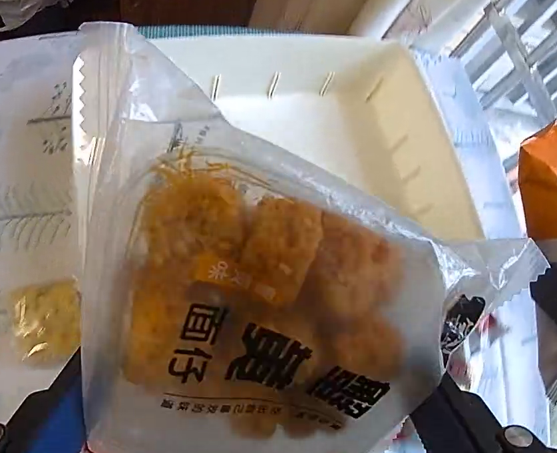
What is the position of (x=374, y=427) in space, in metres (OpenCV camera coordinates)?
(0.027, 0.054, 0.101)

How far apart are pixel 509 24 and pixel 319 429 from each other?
67.1 cm

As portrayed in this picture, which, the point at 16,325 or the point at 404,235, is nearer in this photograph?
the point at 404,235

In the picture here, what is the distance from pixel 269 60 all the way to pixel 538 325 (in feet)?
1.021

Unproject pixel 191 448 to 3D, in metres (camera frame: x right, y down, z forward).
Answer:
(-0.023, 0.060, 0.098)

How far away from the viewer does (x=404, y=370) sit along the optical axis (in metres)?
0.091

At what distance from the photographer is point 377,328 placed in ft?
0.285

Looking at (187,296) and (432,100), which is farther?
(432,100)

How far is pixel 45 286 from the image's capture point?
28.0cm

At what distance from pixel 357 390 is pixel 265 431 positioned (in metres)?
0.027

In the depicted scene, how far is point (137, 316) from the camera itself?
0.081 meters

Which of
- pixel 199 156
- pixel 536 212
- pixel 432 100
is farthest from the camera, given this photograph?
pixel 432 100

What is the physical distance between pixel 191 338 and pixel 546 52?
0.622 meters

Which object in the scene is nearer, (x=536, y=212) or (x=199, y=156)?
(x=199, y=156)

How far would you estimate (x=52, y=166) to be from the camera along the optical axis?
33.2cm

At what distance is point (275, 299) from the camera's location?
0.082m

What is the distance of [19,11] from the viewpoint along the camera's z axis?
89.2 cm

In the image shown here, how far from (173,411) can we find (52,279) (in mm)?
268

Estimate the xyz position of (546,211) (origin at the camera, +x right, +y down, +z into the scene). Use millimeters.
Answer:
(110, -7, 142)

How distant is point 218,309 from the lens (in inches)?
3.19

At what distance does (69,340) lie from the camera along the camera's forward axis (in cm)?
27.1

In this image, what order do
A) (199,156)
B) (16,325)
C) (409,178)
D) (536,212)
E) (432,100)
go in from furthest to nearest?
1. (409,178)
2. (432,100)
3. (16,325)
4. (536,212)
5. (199,156)

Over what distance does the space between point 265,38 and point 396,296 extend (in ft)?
1.002
